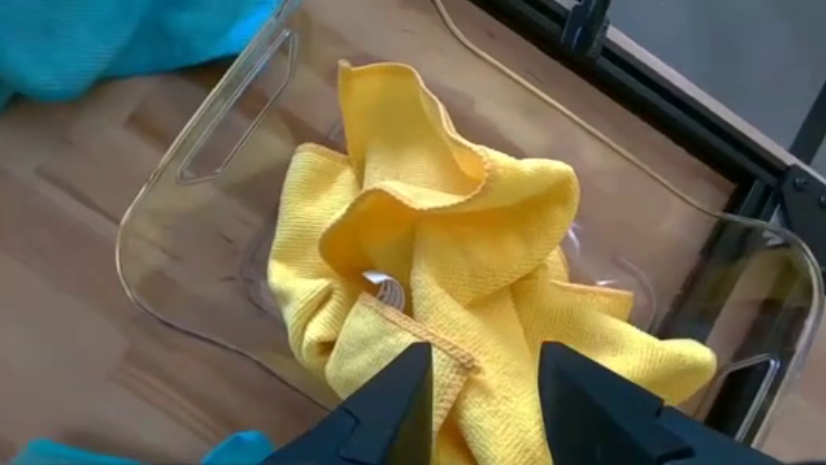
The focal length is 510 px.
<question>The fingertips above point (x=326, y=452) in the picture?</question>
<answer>Yes.</answer>
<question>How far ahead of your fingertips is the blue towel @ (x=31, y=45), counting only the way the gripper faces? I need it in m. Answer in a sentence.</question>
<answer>Looking down the gripper's axis, the fingertips are behind the blue towel @ (x=31, y=45) by 0.173 m.</answer>
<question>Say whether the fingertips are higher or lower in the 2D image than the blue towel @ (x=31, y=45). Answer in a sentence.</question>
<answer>The fingertips are lower in the 2D image.</answer>
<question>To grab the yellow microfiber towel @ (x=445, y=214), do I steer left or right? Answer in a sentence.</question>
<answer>To grasp the yellow microfiber towel @ (x=445, y=214), the jaws have to slide left.</answer>
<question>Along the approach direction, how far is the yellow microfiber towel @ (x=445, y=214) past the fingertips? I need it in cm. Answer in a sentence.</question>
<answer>Ignoring sideways offset, the yellow microfiber towel @ (x=445, y=214) is ahead of the fingertips along the approach axis by 10.4 cm.</answer>
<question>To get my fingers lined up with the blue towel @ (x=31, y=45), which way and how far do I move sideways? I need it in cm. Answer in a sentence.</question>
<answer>To line the gripper up with the blue towel @ (x=31, y=45), it needs to move 21.4 cm left.</answer>
